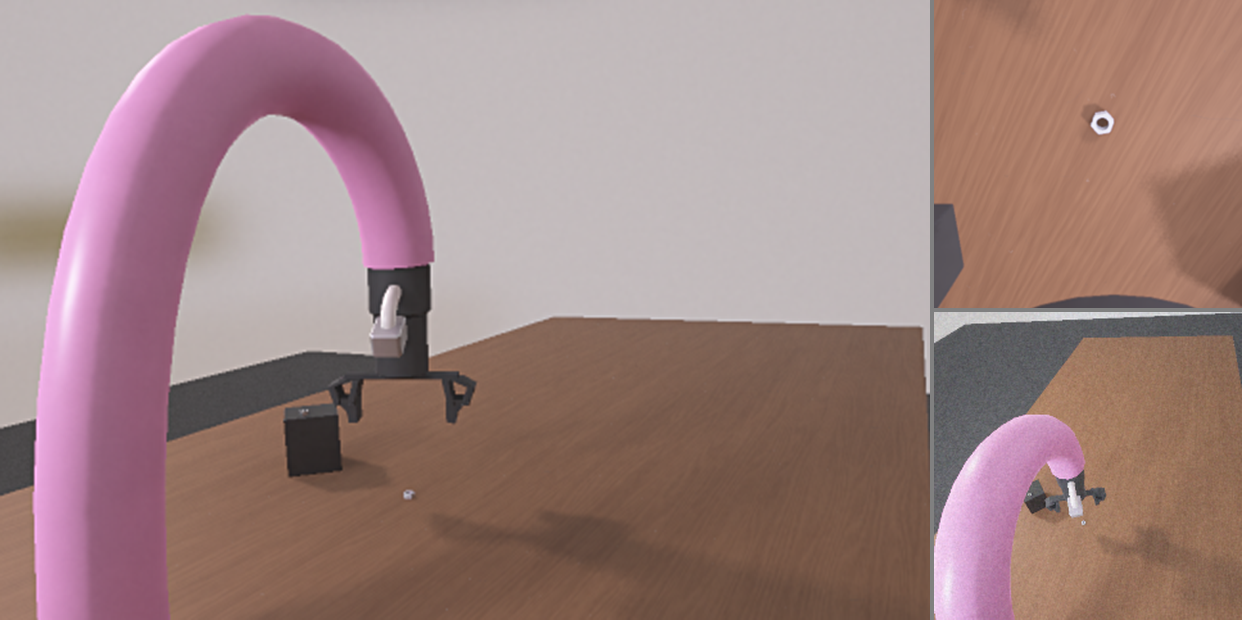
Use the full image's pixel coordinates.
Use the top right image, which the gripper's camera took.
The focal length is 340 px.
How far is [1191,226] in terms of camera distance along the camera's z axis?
194mm

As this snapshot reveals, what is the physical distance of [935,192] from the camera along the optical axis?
19.1 centimetres

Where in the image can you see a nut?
(1102, 129)

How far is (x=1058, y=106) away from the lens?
0.17 m

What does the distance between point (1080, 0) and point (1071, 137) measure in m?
0.07

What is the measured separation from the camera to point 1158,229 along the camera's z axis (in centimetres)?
19.5

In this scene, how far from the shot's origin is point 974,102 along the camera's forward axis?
0.559 ft

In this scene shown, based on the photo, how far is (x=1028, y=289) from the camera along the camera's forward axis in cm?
21.5

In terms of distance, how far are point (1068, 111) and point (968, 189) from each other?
0.229 feet

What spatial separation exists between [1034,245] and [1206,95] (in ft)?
0.42

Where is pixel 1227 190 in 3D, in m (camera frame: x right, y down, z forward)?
(0.077, 0.020, 0.184)

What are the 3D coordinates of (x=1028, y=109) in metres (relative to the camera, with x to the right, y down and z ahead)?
(-0.029, -0.022, 0.171)

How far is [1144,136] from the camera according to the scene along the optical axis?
17.4cm

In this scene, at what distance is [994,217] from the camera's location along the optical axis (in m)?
0.20

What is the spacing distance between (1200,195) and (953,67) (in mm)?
142
